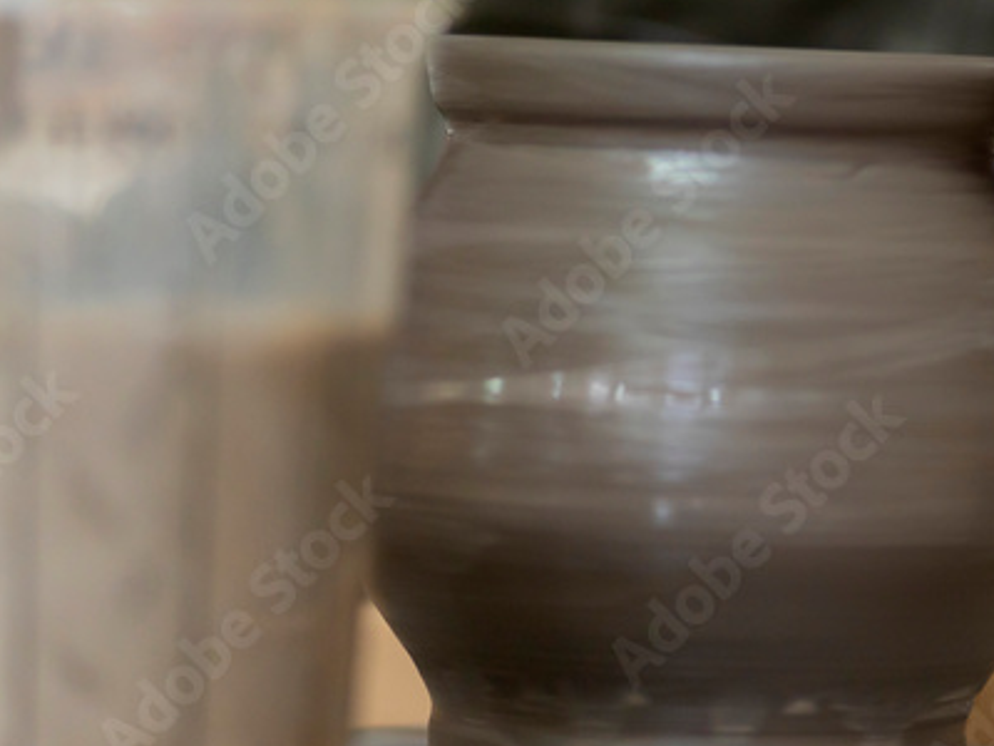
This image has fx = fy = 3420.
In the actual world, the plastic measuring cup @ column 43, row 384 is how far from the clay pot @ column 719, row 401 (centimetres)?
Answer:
~19.8 centimeters
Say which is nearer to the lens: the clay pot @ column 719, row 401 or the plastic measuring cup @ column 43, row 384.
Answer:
the plastic measuring cup
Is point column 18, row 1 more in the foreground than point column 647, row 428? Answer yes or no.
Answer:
yes
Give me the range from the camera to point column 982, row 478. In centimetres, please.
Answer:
~91.6 centimeters
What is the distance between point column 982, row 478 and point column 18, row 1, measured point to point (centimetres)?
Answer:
~29.5 centimeters
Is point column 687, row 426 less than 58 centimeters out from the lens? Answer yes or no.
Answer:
no
